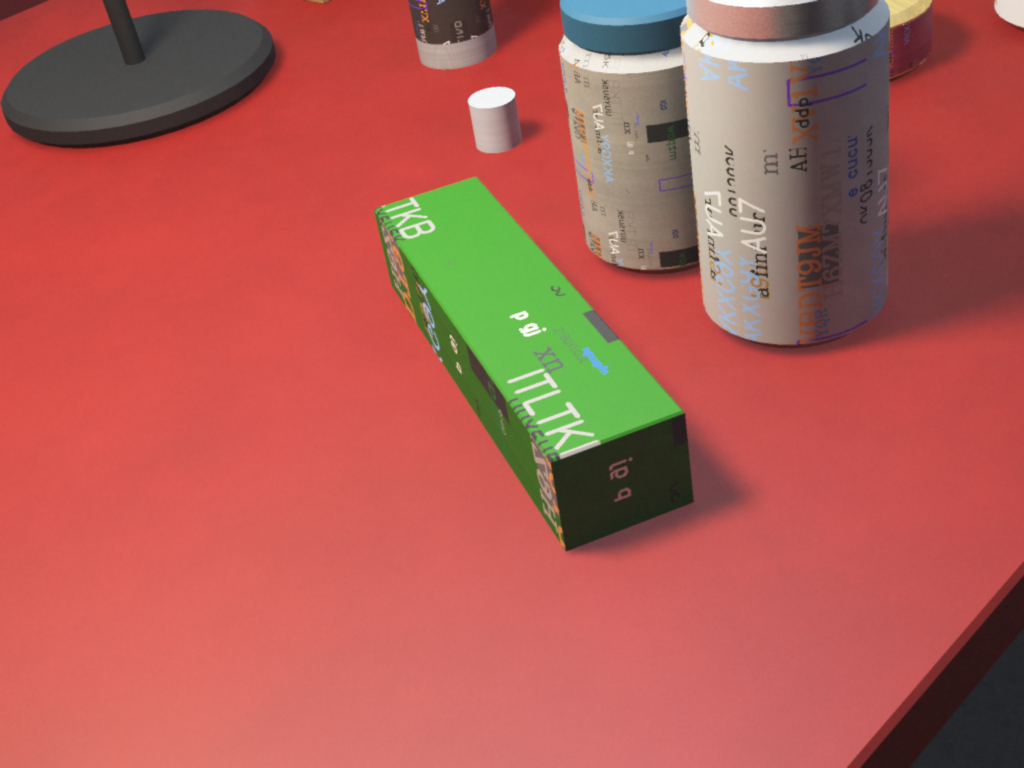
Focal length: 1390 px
The photo places the jar seen at (630, 131) at a depth of 54.4 cm.
The distance between the camera and the box seen at (537, 365) comes out to 47.8 cm.
In the comparison between the cylinder seen at (495, 120) and point (769, 703), the closer to the camera is point (769, 703).
From the look of it, point (107, 107) is 78.0 cm from the camera.
The range from the camera to point (902, 116) is 66.8 cm.
